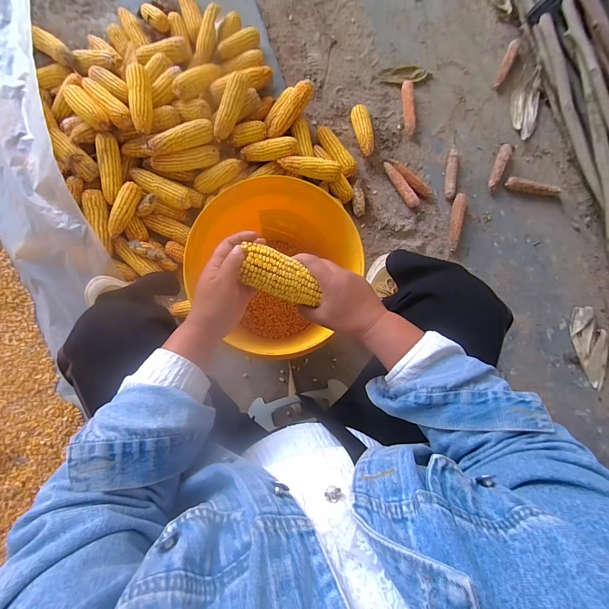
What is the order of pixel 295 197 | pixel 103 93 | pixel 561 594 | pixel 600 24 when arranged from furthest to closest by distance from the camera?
pixel 600 24
pixel 103 93
pixel 295 197
pixel 561 594

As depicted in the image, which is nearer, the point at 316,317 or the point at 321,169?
the point at 316,317

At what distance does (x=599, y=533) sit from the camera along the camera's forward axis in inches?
7.84

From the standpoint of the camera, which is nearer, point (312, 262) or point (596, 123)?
point (312, 262)

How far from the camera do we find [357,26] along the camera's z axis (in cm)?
93.6

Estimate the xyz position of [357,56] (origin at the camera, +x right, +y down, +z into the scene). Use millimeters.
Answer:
(148, -719, 930)

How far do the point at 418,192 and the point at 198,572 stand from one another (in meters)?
0.94

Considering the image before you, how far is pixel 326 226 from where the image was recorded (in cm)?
60.1

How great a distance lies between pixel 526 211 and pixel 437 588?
41.01 inches

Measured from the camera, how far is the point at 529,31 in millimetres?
939

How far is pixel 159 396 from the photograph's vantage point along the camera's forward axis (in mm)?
306

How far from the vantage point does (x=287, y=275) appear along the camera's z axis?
0.39 metres

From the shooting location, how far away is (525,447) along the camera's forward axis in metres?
0.29

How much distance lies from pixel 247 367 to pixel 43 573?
63.8 cm

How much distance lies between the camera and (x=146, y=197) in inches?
29.71

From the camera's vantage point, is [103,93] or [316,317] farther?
[103,93]

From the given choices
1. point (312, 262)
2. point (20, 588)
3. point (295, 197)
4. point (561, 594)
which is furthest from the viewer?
point (295, 197)

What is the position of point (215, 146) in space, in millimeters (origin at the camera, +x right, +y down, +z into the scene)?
(-228, -398, 784)

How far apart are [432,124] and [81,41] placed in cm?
102.0

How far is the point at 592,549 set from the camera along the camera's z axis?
17.6 centimetres

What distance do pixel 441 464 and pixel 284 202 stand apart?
0.50 metres

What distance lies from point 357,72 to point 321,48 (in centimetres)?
12.9

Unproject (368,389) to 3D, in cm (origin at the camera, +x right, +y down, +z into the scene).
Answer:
(8.6, 11.7, 42.4)
